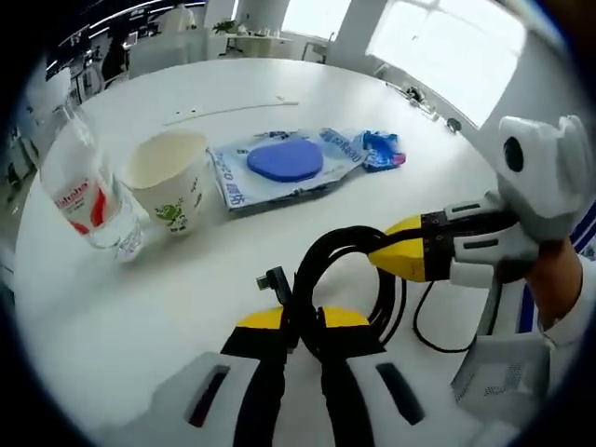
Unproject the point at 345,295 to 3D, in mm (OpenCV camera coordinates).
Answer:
(41, 72, 178)

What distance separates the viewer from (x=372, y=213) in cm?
24.9

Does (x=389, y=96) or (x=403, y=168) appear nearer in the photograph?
(x=403, y=168)

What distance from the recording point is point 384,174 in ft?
1.027

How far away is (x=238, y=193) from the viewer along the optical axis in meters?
0.200

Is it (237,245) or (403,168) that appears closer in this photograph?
(237,245)

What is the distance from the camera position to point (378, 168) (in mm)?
306

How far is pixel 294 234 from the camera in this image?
20.3 cm

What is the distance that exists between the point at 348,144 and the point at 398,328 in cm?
25.8

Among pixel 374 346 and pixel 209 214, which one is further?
pixel 209 214

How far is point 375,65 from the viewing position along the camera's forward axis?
5.880 ft

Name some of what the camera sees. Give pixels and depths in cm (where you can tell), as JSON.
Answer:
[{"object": "thin white strip", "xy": [233, 109], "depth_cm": 32.1}, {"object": "paper cup", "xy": [172, 177], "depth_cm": 10.7}, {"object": "coiled black cable", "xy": [321, 250]}, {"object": "small blue packet", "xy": [377, 149], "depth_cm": 34.2}, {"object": "white table", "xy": [141, 298]}, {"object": "clear water bottle", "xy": [79, 186]}]

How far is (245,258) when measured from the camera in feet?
0.573

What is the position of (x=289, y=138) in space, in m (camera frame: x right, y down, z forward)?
(-0.022, -0.130, 0.287)

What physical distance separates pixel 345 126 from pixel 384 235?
32.4cm

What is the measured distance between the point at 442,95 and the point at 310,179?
2365 mm

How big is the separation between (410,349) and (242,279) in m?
0.190

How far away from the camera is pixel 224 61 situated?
0.566 metres
